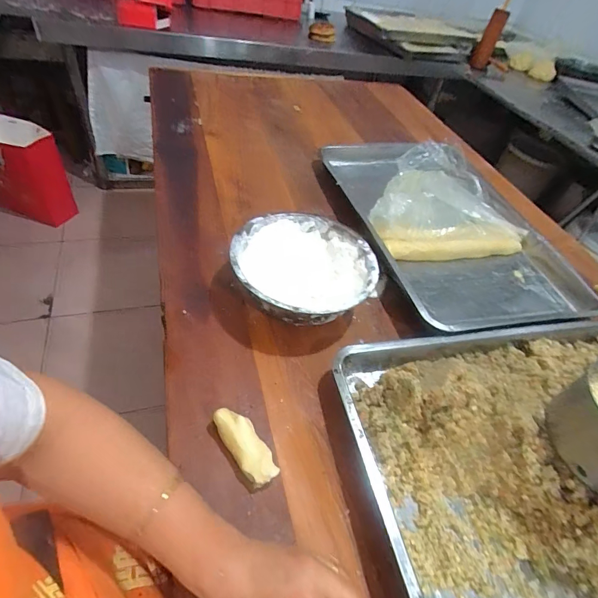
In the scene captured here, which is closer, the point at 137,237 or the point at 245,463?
the point at 245,463

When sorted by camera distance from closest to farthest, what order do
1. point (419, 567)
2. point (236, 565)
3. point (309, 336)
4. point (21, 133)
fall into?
1. point (236, 565)
2. point (419, 567)
3. point (309, 336)
4. point (21, 133)

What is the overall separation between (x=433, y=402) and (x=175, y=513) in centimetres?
31.0

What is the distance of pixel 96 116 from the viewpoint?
5.444ft

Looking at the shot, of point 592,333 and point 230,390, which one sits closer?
point 230,390

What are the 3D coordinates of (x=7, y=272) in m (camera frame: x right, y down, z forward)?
(-1.230, -0.111, 1.556)

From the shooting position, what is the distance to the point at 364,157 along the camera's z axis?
3.101 feet

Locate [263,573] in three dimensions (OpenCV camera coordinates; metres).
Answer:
(-0.029, 0.222, 0.298)

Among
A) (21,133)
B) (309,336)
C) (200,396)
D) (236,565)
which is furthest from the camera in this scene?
(21,133)

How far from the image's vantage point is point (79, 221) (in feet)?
5.571

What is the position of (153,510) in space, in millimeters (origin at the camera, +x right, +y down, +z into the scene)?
(-123, 180, 314)

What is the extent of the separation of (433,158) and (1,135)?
152.5cm

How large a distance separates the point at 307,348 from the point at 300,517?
22.4cm

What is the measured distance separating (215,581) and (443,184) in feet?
2.558

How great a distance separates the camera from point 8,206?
1667 millimetres

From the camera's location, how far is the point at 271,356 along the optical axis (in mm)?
535

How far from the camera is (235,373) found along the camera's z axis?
1.651ft

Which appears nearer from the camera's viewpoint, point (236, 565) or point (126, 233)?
point (236, 565)

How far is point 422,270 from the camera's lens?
70.8cm

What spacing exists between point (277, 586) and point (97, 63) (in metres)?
1.817

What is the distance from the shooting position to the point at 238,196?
80.5 centimetres

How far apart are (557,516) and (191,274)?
0.576m

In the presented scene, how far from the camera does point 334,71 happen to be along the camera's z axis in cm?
168.5
